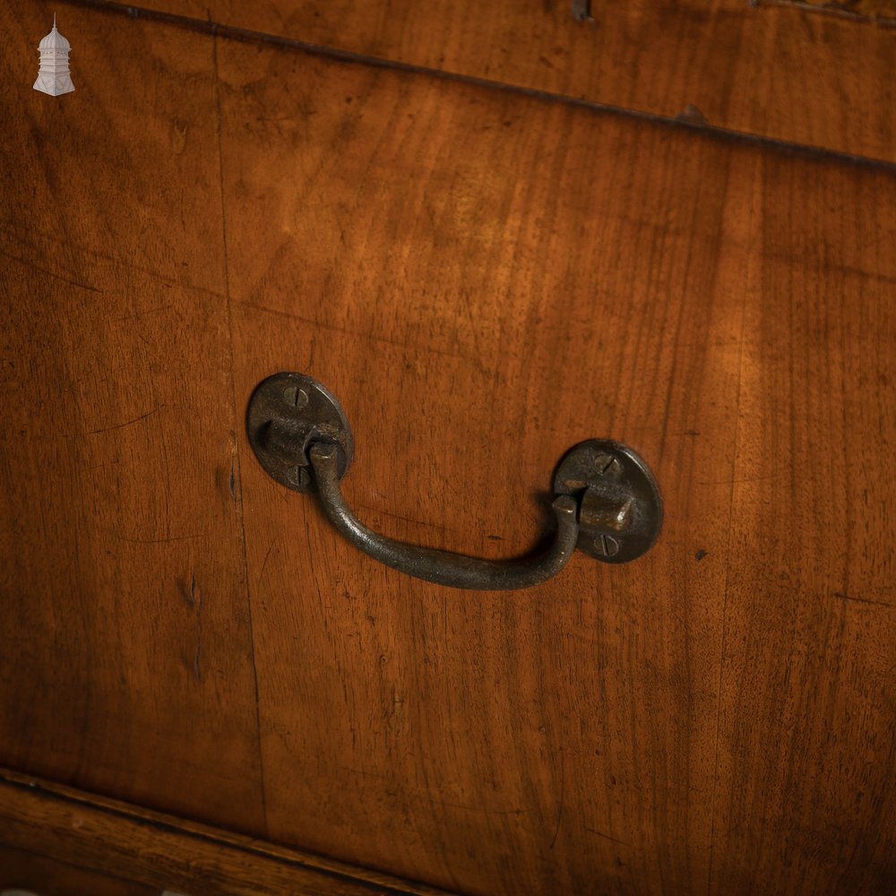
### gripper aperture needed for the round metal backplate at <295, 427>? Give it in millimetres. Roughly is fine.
36 millimeters

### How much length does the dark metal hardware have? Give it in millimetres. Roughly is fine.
118 millimeters

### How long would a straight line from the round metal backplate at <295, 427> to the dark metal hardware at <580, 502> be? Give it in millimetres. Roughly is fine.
88 millimeters

